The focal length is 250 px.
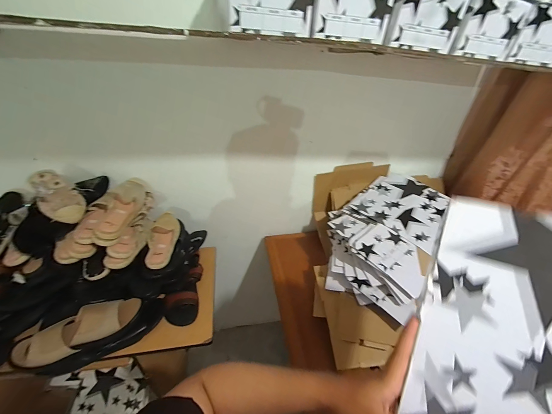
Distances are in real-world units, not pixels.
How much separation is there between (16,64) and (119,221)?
534 mm

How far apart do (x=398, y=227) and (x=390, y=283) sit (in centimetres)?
19.7

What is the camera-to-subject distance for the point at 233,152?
2.843ft

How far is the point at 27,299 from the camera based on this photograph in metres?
0.658

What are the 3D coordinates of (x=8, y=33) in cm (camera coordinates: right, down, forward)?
(-62.7, -40.6, 57.8)

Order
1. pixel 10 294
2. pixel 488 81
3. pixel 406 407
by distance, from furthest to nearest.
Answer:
pixel 488 81 > pixel 10 294 > pixel 406 407

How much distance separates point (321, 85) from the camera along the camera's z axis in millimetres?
770

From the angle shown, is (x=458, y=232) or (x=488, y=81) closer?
(x=458, y=232)

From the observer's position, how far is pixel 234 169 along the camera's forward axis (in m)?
0.907

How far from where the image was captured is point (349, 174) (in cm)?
99.4

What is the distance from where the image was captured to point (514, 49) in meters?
0.522

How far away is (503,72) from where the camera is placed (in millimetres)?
775

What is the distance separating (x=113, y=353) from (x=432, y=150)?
4.227 feet

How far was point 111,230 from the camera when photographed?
64.4 centimetres

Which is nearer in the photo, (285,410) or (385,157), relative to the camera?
(285,410)

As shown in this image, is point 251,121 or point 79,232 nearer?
point 79,232

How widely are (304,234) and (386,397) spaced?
2.758 feet

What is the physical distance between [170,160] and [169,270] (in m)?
0.368

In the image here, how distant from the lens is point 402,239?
731 millimetres

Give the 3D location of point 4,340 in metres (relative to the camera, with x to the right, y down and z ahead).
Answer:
(-0.721, 0.355, 0.655)

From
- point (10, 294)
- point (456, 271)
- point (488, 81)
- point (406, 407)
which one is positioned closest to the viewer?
point (406, 407)

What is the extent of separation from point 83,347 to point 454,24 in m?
1.095

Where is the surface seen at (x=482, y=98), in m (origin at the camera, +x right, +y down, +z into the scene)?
(0.710, -0.372, 0.848)
